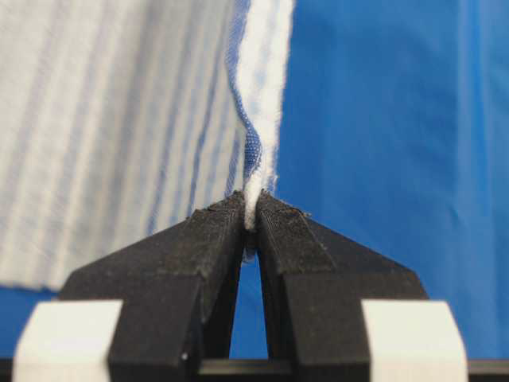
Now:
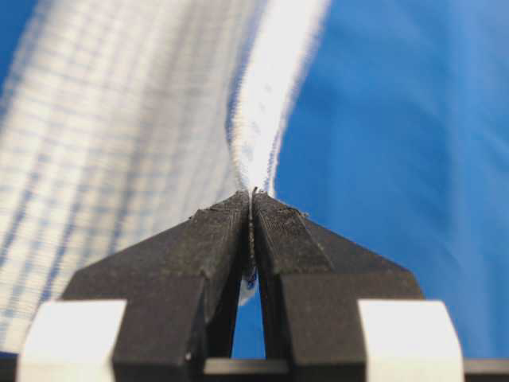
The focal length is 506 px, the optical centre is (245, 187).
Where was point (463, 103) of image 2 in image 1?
[471, 32]
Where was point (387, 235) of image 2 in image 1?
[380, 189]
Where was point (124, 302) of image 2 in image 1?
on the gripper
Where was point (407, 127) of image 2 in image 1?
[407, 62]
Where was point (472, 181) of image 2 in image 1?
[477, 126]
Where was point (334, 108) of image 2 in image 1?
[324, 39]
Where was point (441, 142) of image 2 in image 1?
[444, 80]
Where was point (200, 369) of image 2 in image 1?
on the gripper
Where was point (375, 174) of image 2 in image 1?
[369, 118]
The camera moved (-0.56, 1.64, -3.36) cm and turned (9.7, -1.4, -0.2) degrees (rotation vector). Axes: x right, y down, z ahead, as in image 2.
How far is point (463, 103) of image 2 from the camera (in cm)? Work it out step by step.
Match in image 1: (471, 32)
Lens distortion: small
Corrected for the turn = (471, 32) rotated by (-9.7, 1.4, 0.2) degrees = (478, 122)
Disparity in y = 122 - 103 = 19 px
Pixels from centre = 122 - 187 = -65 px
Depth = (focal length · move down - pixels from centre · move ahead) / disparity = (506 · 1.64 - (-65) · (-3.36)) / 19 = (829.84 - 218.4) / 19 = 611.44 / 19 = 32.2 cm
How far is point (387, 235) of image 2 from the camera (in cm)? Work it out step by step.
Match in image 1: (380, 189)
Lens distortion: small
Corrected for the turn = (380, 189) rotated by (-9.7, 1.4, 0.2) degrees = (395, 276)
Disparity in y = 276 - 235 = 41 px
Pixels from centre = 276 - 187 = 89 px
Depth = (focal length · move down - pixels from centre · move ahead) / disparity = (506 · 1.64 - 89 · (-3.36)) / 41 = (829.84 - (-299.04)) / 41 = 1128.88 / 41 = 27.5 cm
